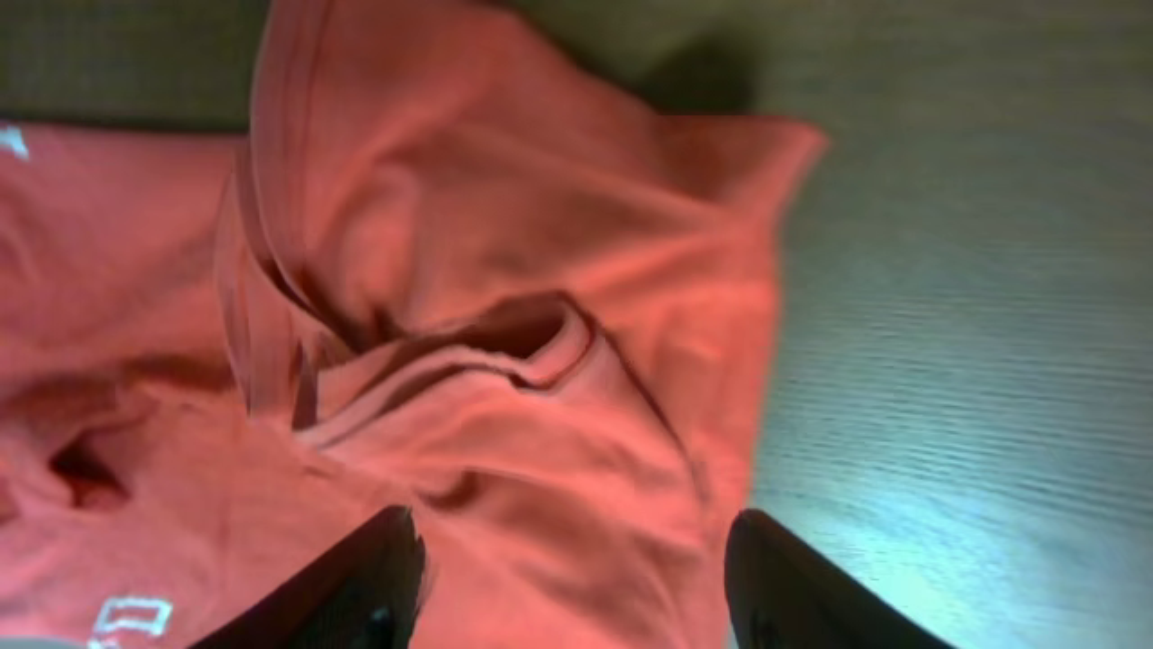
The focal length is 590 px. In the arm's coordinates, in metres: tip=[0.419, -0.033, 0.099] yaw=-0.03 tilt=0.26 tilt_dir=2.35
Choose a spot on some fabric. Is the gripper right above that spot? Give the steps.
Fabric: pixel (426, 312)
Spot straight below the gripper: (631, 358)
Gap right in the image ≈ -0.064 m
Gap up in the image ≈ 0.014 m
Image right, in the arm's axes = (cos(yaw), sin(yaw)) = (cos(-0.03), sin(-0.03)) = (1.000, -0.030)
Image up, in the arm's axes = (-sin(yaw), cos(yaw)) = (0.030, 1.000)
Move = gap right * image right + gap up * image up = -0.064 * (1.000, -0.030) + 0.014 * (0.030, 1.000) = (-0.064, 0.016) m
Goal = tip + move = (0.419, -0.033) + (-0.064, 0.016) = (0.355, -0.017) m
Length of the move = sqrt((-0.064)^2 + 0.016^2) = 0.066 m
Lined up (within 0.02 m)? 0.066 >= 0.02, so no
